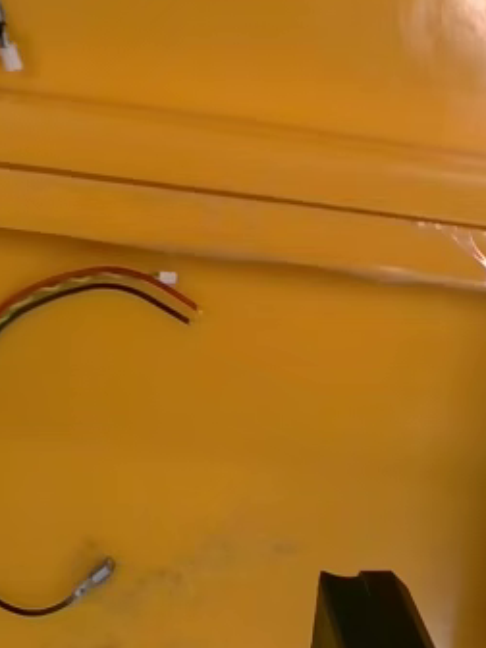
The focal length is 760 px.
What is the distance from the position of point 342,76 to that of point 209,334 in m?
0.099

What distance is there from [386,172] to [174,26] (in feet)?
0.304

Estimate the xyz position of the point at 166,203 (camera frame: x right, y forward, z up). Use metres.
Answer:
(-0.019, 0.190, 0.031)

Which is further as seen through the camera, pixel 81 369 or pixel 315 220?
pixel 81 369

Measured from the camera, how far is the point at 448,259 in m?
0.205

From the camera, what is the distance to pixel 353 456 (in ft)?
0.942

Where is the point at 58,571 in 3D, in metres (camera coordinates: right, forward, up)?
(-0.067, 0.281, -0.089)

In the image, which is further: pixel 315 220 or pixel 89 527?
pixel 89 527

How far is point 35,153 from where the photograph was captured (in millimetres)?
182

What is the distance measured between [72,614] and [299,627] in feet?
0.276

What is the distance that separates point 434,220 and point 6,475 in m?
0.169

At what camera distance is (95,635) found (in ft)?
0.951

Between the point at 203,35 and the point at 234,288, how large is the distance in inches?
3.37

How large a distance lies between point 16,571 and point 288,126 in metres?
0.185

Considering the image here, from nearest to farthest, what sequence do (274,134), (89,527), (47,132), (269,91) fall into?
(47,132), (274,134), (269,91), (89,527)

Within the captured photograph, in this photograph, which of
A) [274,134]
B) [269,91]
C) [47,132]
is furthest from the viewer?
[269,91]

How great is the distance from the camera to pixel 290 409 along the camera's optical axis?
0.916 ft

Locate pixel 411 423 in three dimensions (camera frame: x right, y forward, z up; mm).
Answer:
(59, 288, -34)

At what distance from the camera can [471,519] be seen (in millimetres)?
301

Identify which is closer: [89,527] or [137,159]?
[137,159]

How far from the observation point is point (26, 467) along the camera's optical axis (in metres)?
0.269

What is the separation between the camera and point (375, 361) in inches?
11.01

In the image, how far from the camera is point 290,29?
24.5 cm
